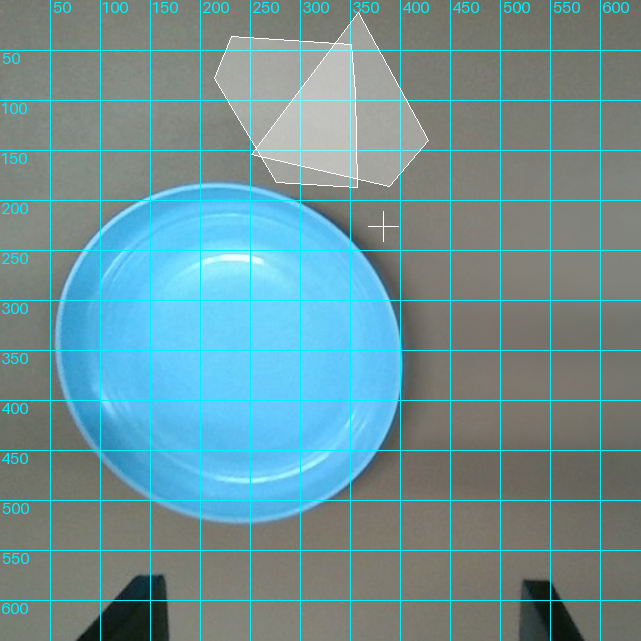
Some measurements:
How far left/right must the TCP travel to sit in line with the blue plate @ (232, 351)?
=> 8.1 centimetres to the left
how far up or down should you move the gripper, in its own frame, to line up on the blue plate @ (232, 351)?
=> 5.1 centimetres up
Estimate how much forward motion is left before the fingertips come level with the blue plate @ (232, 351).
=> 20.4 centimetres
